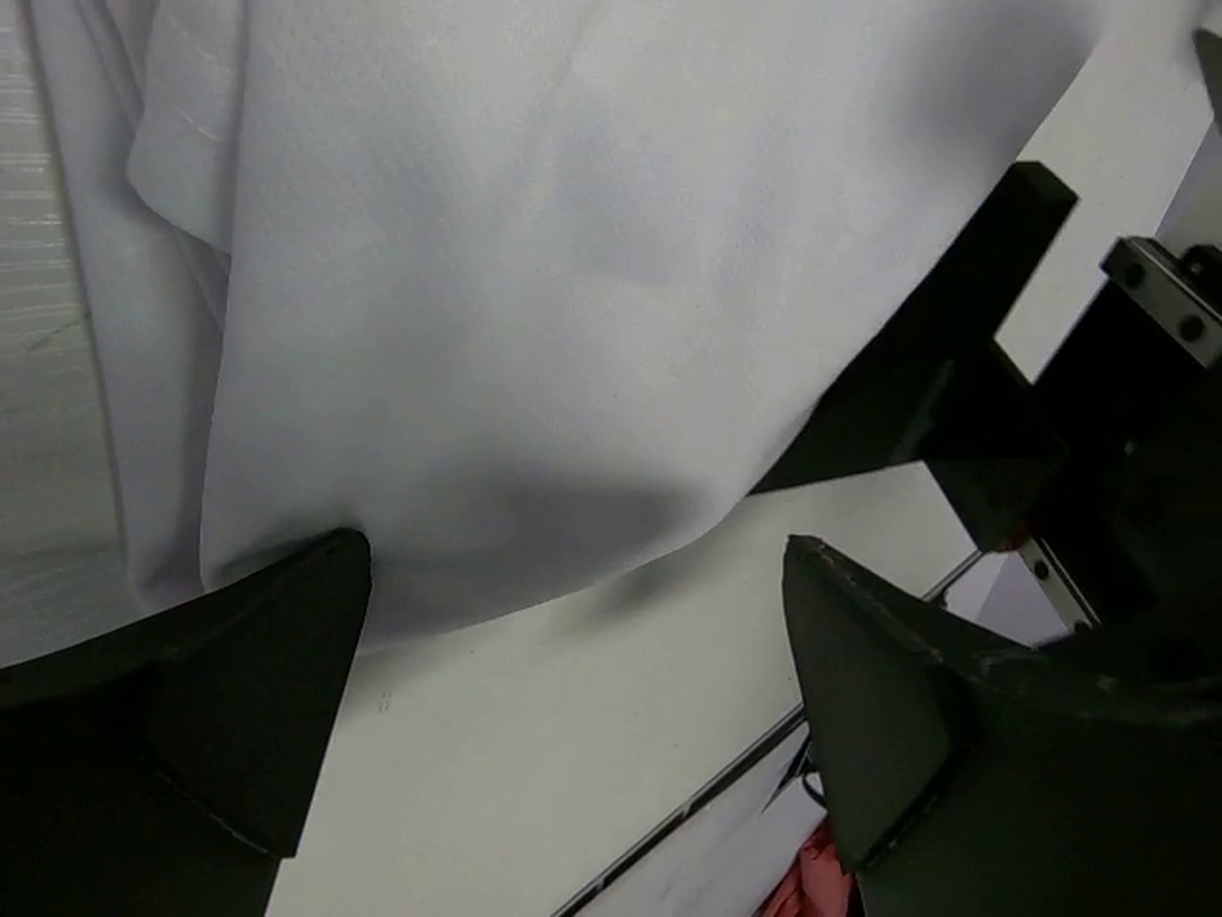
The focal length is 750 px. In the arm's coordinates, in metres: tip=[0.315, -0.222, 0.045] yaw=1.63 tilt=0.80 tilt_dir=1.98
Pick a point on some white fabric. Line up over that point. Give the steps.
White fabric: at (443, 161)
Where the gripper would land: (512, 508)
Error right in the picture: about -0.007 m
Error up in the picture: about 0.072 m
Picture right, in the arm's axes = (cos(yaw), sin(yaw)) = (cos(1.63), sin(1.63)) = (-0.059, 0.998)
Picture up, in the arm's axes = (-sin(yaw), cos(yaw)) = (-0.998, -0.059)
Move = error right * picture right + error up * picture up = -0.007 * (-0.059, 0.998) + 0.072 * (-0.998, -0.059) = (-0.071, -0.011) m
New position = tip + move = (0.315, -0.222) + (-0.071, -0.011) = (0.244, -0.233) m
Distance to move = sqrt((-0.071)^2 + (-0.011)^2) = 0.072 m
Lined up already (within 0.02 m)? 0.072 >= 0.02, so no
